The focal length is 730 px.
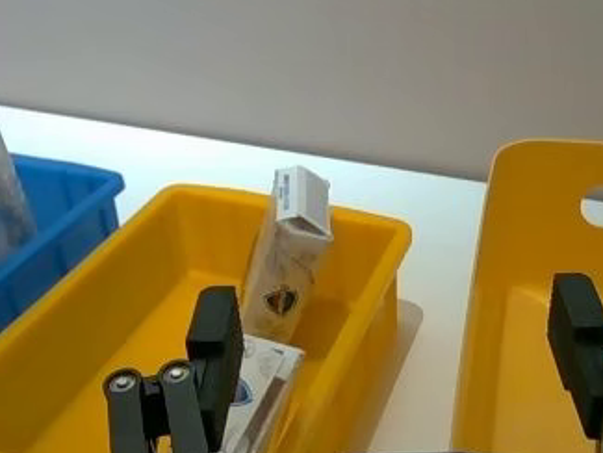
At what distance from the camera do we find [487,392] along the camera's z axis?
1.389 ft

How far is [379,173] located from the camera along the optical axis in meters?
0.655

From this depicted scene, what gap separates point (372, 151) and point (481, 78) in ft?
0.422

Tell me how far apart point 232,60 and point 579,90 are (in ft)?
1.023

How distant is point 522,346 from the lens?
18.26 inches

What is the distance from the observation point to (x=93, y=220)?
51.4 centimetres

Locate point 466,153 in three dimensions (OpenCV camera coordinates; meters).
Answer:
(0.148, -0.066, 0.643)

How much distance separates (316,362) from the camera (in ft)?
1.502

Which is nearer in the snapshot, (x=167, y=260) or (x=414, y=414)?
(x=414, y=414)

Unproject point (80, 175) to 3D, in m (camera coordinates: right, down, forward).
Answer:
(-0.157, -0.037, 0.536)

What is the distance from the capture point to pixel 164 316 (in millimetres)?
507

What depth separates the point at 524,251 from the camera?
0.485 m

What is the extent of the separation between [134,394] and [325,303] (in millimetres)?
348

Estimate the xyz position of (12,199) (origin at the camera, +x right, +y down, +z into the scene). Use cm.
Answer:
(-18.9, -1.8, 49.7)

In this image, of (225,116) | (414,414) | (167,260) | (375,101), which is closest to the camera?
(414,414)

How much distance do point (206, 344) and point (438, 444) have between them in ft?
0.905

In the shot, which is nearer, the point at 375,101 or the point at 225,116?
the point at 375,101

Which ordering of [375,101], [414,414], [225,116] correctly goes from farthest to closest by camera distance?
1. [225,116]
2. [375,101]
3. [414,414]

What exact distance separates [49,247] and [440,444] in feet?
0.877

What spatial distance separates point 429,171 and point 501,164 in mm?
224

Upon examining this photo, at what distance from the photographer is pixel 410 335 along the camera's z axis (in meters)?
0.480

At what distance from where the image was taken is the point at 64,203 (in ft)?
1.810

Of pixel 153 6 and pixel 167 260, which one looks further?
pixel 153 6
